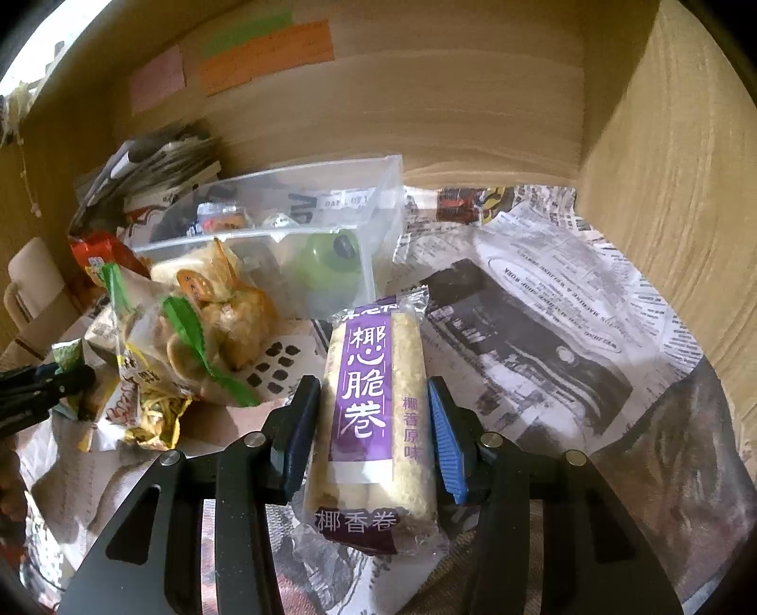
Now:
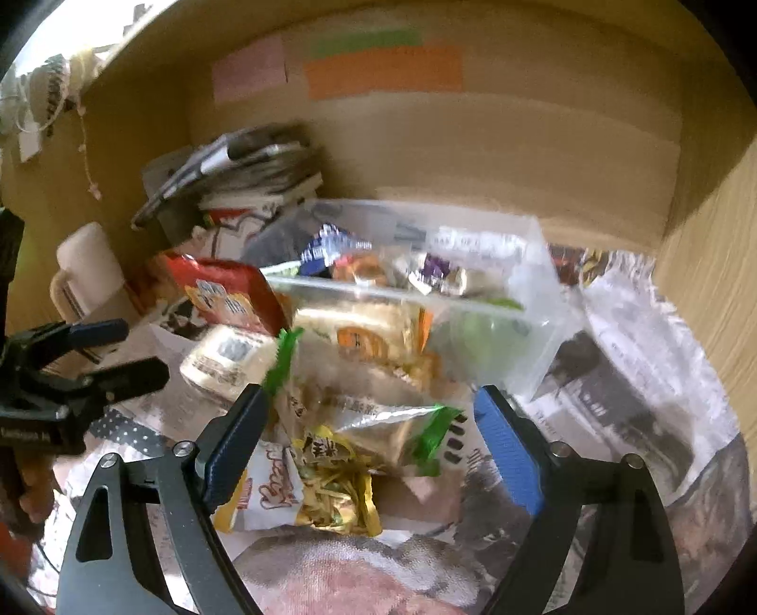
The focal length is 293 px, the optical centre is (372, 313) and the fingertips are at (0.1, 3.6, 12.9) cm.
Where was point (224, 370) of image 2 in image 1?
[110, 329]
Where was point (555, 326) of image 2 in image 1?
[379, 242]
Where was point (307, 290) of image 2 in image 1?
[162, 250]
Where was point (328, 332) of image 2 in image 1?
[173, 282]
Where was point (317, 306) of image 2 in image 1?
[165, 261]
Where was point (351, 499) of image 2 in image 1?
[162, 417]
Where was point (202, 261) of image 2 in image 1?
[89, 241]
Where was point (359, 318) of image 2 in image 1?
[185, 261]
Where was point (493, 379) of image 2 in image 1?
[335, 312]
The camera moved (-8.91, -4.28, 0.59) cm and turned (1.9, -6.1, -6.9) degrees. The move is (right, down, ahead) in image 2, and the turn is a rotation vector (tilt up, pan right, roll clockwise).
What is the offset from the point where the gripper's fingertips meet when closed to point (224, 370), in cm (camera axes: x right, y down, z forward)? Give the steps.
Same point in image 1: (110, 329)
Lens distortion: too large to triangulate
Estimated depth ~ 17.2 cm
Right of the camera ~ -9.7 cm
Down from the camera ~ 3.7 cm
Offset = (right, down, depth) - fingertips = (-9.7, 3.7, 17.2) - (0.1, 3.6, 12.9) = (-9.8, 0.1, 4.3) cm
Between the fingers? no
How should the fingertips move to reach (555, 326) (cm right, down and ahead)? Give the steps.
Same point in image 1: (379, 242)
Lens distortion: too large to triangulate
Estimated depth ~ 13.7 cm
Right of the camera ~ 10.0 cm
Down from the camera ~ 0.7 cm
Offset = (right, down, depth) - fingertips = (10.0, 0.7, 13.7) - (0.1, 3.6, 12.9) = (9.9, -2.9, 0.8) cm
Between the fingers? no
